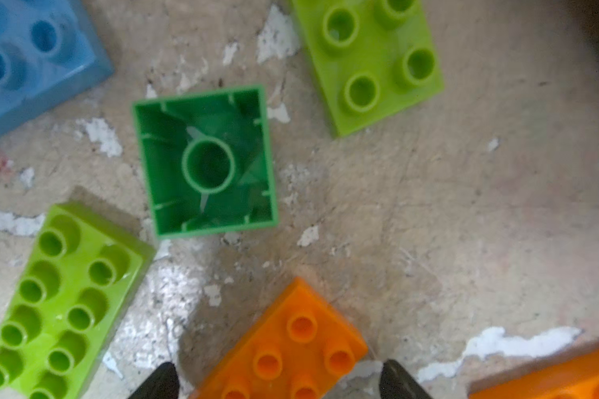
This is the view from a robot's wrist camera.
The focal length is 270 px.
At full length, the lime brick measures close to 64 millimetres.
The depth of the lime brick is 81 millimetres.
